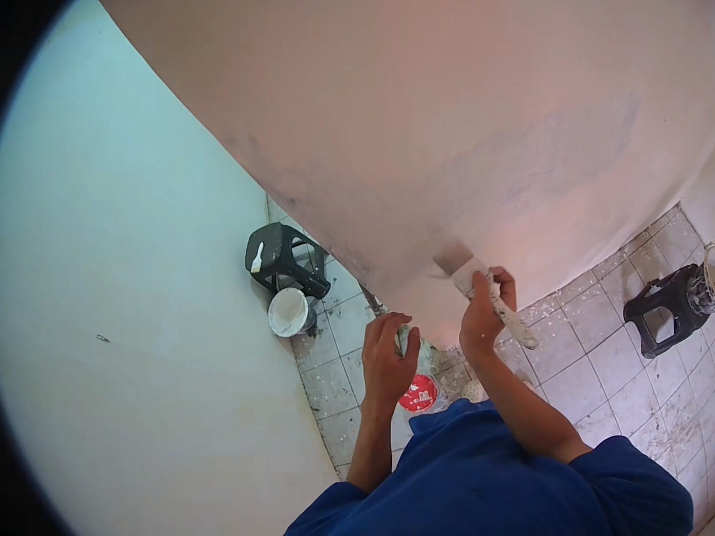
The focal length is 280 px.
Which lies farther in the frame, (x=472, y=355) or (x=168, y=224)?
(x=168, y=224)

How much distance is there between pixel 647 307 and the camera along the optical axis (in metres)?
0.809

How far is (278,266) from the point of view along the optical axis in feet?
4.727

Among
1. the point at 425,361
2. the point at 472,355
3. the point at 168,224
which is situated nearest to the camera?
the point at 472,355

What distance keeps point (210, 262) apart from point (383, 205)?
1367 mm

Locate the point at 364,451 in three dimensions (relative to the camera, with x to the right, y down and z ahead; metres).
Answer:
(0.000, 0.275, 0.346)

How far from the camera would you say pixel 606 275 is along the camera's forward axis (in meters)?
1.094

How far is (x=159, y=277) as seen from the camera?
106.3cm

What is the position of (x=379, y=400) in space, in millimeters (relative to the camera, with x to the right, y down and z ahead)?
(24, 183, 348)

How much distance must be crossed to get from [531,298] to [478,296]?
112.7cm

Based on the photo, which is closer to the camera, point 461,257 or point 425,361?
point 461,257

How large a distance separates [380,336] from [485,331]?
0.143 meters

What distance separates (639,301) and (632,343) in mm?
247

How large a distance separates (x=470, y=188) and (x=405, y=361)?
24.7 centimetres

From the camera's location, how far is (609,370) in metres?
0.897

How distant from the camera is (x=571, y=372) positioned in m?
1.004

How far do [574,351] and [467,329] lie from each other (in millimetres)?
1229

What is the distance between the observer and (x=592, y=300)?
108.7 cm

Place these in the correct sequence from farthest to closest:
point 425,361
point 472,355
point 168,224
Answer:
point 425,361, point 168,224, point 472,355

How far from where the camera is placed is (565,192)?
1.273ft

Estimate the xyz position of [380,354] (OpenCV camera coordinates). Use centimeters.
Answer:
(2.8, 11.2, 34.5)

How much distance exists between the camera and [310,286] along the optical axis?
1649 millimetres
